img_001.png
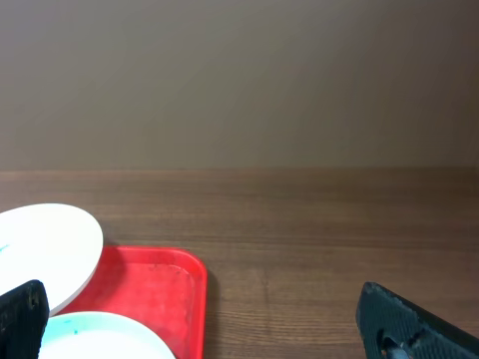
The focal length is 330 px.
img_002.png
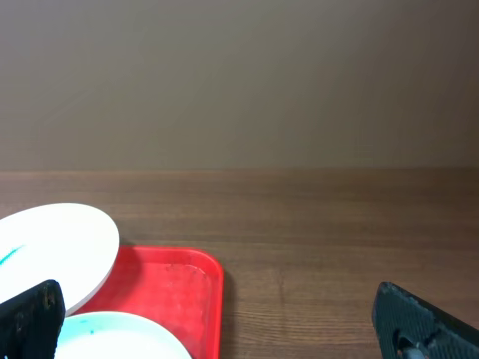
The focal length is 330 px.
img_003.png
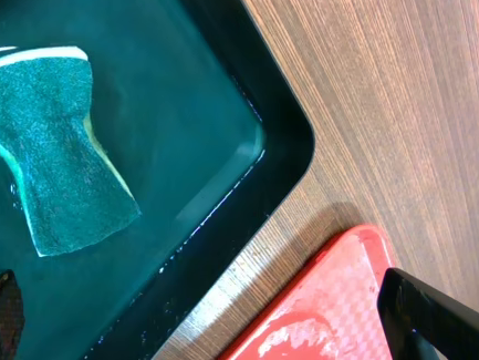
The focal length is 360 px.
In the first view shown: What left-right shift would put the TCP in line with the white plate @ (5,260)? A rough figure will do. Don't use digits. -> left twenty-three centimetres
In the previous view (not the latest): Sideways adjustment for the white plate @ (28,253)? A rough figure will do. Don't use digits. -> left twenty-three centimetres
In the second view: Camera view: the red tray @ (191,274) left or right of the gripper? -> left
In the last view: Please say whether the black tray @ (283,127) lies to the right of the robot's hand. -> yes
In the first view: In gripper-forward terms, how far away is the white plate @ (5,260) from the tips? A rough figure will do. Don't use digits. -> twenty-three centimetres
